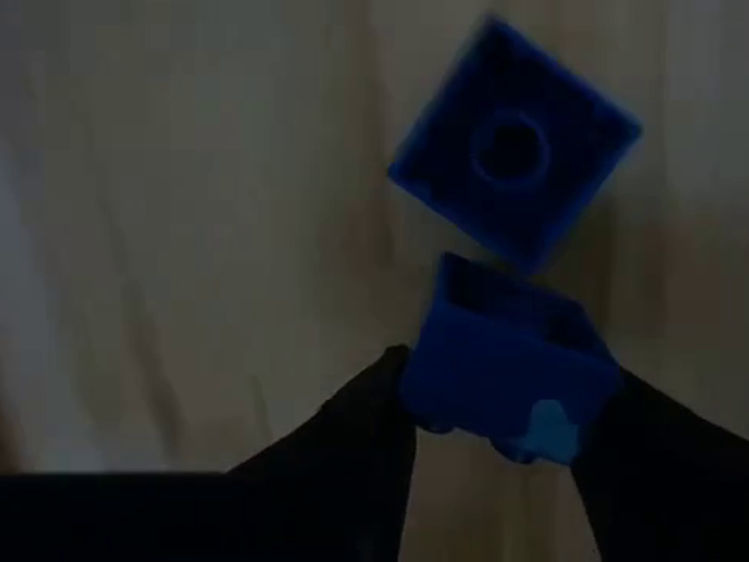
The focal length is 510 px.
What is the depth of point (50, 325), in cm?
13.1
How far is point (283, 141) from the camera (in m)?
0.11
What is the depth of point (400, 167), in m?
0.09
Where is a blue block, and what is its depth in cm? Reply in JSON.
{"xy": [518, 141], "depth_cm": 8.5}
